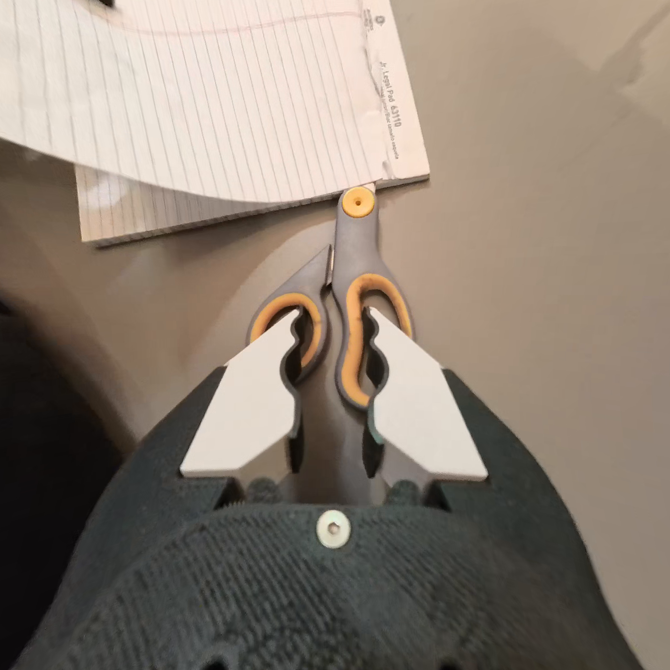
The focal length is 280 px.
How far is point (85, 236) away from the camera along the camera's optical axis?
16.6cm

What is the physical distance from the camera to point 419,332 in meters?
0.152

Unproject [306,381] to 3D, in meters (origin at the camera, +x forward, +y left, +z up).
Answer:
(0.152, 0.015, -0.025)

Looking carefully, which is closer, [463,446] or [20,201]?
[463,446]

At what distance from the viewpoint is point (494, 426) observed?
2.91 inches

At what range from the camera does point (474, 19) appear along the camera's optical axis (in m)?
0.174

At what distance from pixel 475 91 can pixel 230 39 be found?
15.0 centimetres

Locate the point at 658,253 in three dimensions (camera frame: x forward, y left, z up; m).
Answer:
(0.151, -0.174, 0.044)

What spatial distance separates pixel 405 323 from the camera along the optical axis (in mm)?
146

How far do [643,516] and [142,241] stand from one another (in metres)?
0.301

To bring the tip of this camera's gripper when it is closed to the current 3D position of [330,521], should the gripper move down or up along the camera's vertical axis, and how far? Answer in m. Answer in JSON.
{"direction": "down", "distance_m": 0.049}

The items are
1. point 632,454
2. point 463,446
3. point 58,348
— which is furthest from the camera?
point 58,348

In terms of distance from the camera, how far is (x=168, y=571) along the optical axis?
0.045 metres

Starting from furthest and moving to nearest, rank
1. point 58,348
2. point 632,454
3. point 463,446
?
point 58,348 → point 632,454 → point 463,446

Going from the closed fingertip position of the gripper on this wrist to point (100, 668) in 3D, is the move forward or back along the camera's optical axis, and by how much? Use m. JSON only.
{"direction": "back", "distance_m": 0.116}

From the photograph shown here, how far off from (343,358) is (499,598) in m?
0.106

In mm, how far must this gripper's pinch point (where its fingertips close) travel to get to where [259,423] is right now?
89

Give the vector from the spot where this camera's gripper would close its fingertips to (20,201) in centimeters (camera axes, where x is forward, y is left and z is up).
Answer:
(2.0, 19.3, 6.8)

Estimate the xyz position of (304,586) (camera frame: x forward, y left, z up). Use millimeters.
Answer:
(43, 5, -39)

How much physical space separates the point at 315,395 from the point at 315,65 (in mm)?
201

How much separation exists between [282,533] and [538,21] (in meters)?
0.289

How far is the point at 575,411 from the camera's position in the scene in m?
0.143

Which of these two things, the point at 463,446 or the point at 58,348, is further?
the point at 58,348

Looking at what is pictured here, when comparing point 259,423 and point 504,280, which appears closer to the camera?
point 259,423

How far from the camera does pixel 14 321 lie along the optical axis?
0.159 metres

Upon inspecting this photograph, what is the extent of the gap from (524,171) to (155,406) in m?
0.246

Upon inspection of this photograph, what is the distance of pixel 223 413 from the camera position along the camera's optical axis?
7.7 cm
